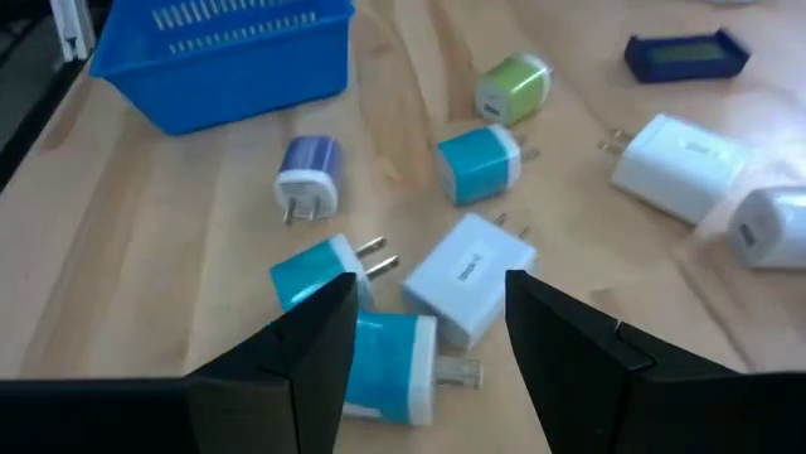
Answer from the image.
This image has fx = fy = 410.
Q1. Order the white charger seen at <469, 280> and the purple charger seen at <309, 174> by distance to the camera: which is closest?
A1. white charger

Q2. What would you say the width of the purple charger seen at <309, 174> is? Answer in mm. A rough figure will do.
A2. 33

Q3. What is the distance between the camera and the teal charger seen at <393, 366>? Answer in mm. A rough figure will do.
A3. 139

